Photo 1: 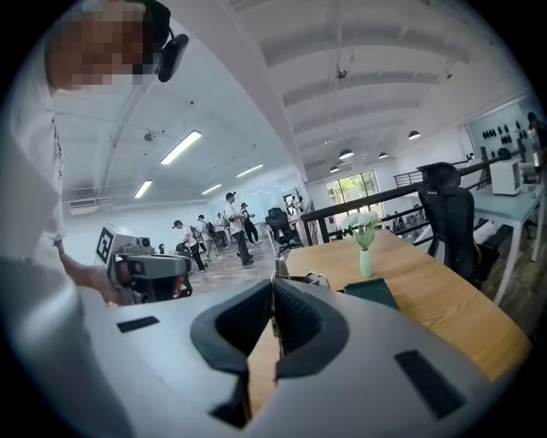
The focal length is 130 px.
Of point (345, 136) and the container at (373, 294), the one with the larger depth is point (345, 136).
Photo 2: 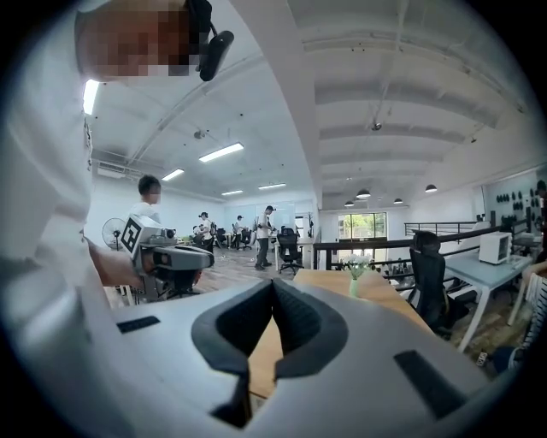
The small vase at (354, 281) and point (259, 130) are 3.54 m apart.
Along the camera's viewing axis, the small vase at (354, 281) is 0.67 m out.
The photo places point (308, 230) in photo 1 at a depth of 1.16 m.
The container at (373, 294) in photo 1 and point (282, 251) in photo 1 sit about 2.86 m from each other.
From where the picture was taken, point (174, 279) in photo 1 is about 0.18 m away.
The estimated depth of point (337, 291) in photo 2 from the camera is 0.78 m.
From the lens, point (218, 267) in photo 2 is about 3.45 m away.
